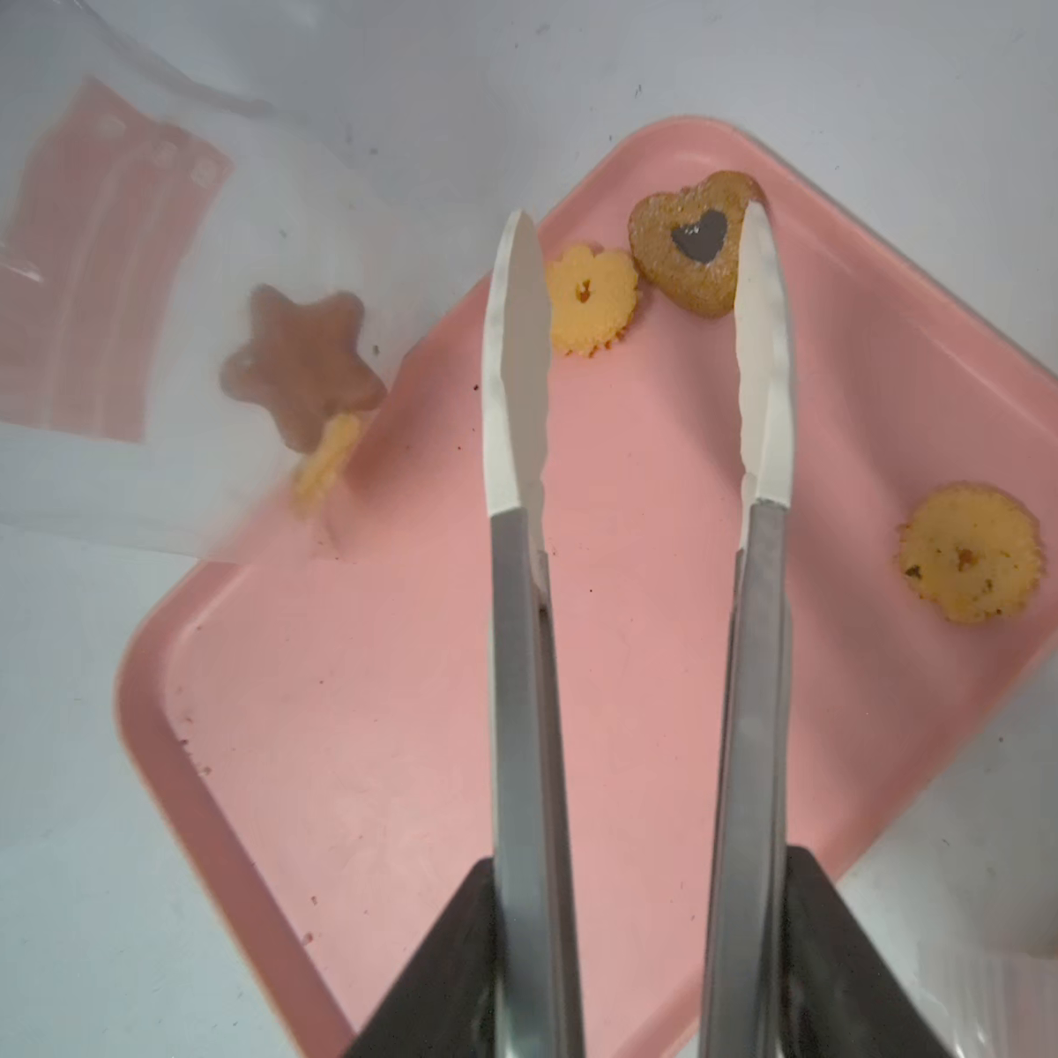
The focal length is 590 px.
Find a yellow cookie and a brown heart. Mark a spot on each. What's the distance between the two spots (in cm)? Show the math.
Yellow cookie: pixel (329, 465), depth ≈ 22.0 cm
Brown heart: pixel (695, 244), depth ≈ 22.4 cm
Difference in the image plane ≈ 15.8 cm
Depth difference = 22.4 - 22.0 = 0.4 cm
Straight-line distance = √(difference in the image plane² + depth difference²) = √(15.8² + 0.4²) = 15.8 cm
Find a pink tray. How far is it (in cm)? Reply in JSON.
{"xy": [629, 733], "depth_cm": 19.6}
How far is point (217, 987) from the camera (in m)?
0.200
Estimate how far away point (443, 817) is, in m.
0.199
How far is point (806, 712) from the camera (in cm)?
19.0
